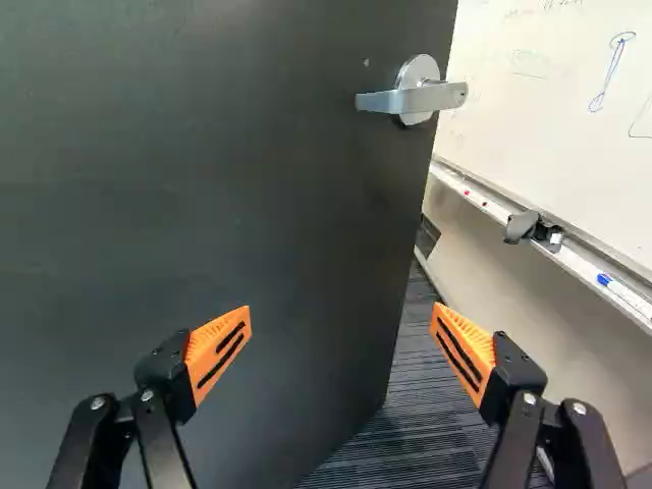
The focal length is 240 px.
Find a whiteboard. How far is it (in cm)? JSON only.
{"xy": [551, 126], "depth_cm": 62.4}
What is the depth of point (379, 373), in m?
0.755
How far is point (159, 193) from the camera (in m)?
0.220
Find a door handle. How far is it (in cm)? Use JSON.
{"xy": [420, 94], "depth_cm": 27.3}
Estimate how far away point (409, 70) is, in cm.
32.5
